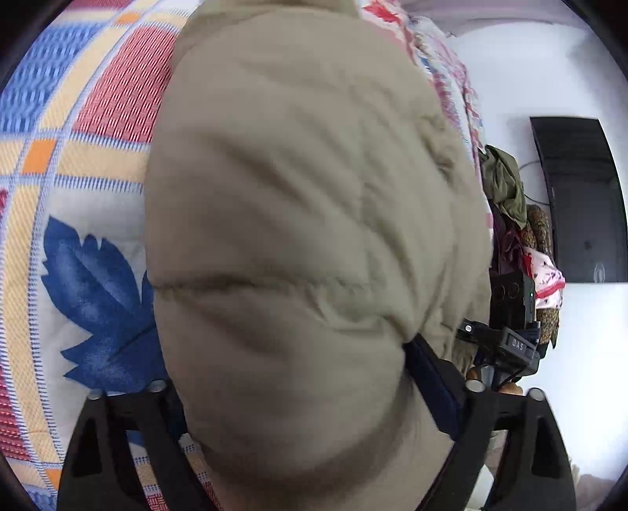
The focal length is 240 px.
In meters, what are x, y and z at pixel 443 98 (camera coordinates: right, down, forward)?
(0.390, -0.523, 0.534)

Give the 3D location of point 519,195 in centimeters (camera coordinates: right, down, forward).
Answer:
(56.9, -20.6, 48.1)

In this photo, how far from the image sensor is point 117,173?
85 millimetres

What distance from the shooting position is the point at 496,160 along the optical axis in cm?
51.4

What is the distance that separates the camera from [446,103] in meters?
0.532

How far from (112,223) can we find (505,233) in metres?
0.741

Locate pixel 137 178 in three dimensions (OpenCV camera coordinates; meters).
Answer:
(-0.092, -0.047, 0.094)

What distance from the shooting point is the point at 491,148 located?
1.745 feet

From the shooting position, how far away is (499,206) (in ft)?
1.754

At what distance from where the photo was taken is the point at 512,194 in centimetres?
49.4

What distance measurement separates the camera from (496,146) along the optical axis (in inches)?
29.12

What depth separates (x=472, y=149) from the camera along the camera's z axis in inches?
21.18

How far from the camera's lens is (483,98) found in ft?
2.197
